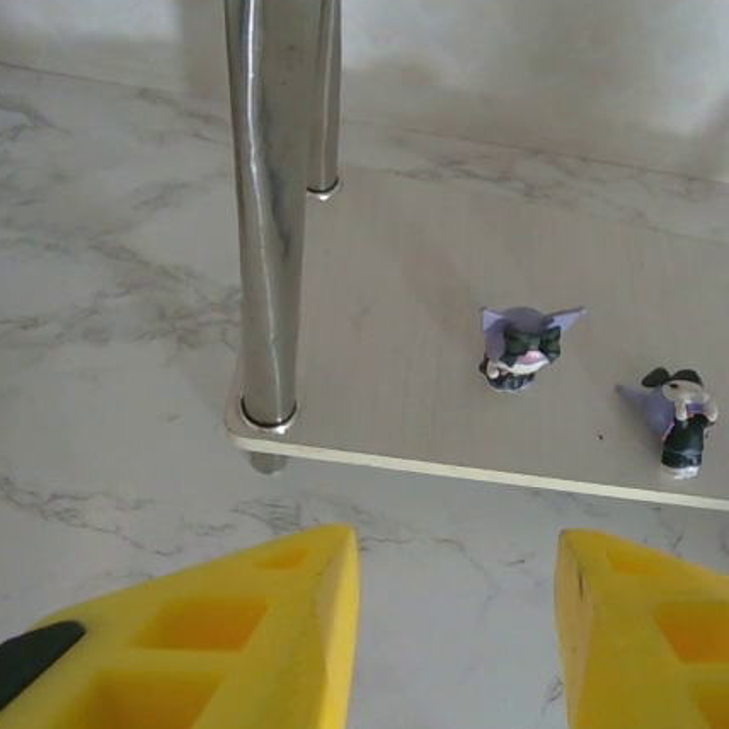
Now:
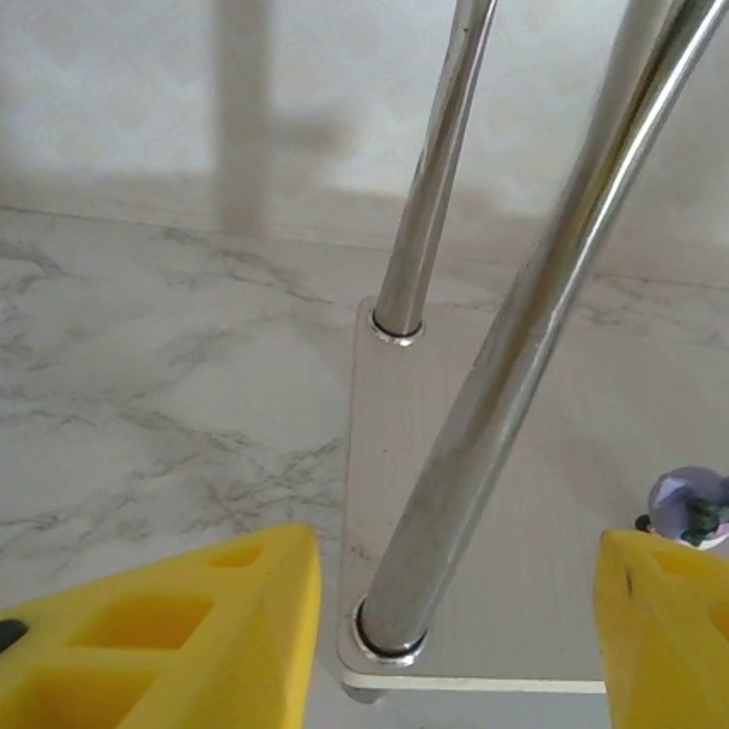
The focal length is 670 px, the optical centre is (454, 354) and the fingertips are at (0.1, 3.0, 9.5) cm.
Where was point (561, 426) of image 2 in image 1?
[443, 276]
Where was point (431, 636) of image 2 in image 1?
[299, 414]
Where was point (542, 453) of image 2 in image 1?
[420, 296]
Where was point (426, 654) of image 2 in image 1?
[295, 427]
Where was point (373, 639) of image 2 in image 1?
[254, 415]
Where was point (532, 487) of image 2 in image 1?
[406, 321]
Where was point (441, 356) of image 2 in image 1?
[353, 211]
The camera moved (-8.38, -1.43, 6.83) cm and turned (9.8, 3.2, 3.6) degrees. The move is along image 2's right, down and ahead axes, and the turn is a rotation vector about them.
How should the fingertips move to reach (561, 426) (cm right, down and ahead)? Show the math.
In image 1: (443, 276)
Lens distortion: small
Corrected for the turn = (443, 276) rotated by (-9.8, -3.2, -3.6) degrees = (404, 393)
Disparity in x = 404 - 561 = -157 px
Pixels from centre = 404 - 454 = -50 px
Depth = (focal length × move right - pixels from centre × move ahead) / disparity = (670 × (-8.38) - (-50) × 6.83) / (-157) = (-5614.6 - (-341.5)) / (-157) = -5273.1 / (-157) = 33.6 cm
Right of the camera = (x - centre x) × depth / focal length = (561 - 454) × 33.6 / 670 = 5.4 cm
Down from the camera = (y - centre y) × depth / focal length = (426 - 354) × 33.6 / 670 = 3.6 cm
From the fingertips = (right, down, depth) - fingertips = (5.4, 3.6, 33.6) - (0.1, 3.0, 9.5) = (5.3, 0.6, 24.1) cm
If I closed now, would that point be between the fingertips? no
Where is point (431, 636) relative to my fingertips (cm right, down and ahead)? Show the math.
In image 1: (299, 414)
Lens distortion: small
Corrected for the turn = (299, 414) rotated by (-9.8, -3.2, -3.6) degrees = (261, 546)
Disparity in x = 261 - 431 = -170 px
Pixels from centre = 261 - 454 = -193 px
Depth = (focal length × move right - pixels from centre × move ahead) / disparity = (670 × (-8.38) - (-193) × 6.83) / (-170) = (-5614.6 - (-1318.19)) / (-170) = -4296.41 / (-170) = 25.3 cm
Right of the camera = (x - centre x) × depth / focal length = (431 - 454) × 25.3 / 670 = -0.9 cm
Down from the camera = (y - centre y) × depth / focal length = (636 - 354) × 25.3 / 670 = 10.6 cm
From the fingertips = (right, down, depth) - fingertips = (-0.9, 10.6, 25.3) - (0.1, 3.0, 9.5) = (-1.0, 7.6, 15.8) cm
If I closed now, would that point be between the fingertips? no
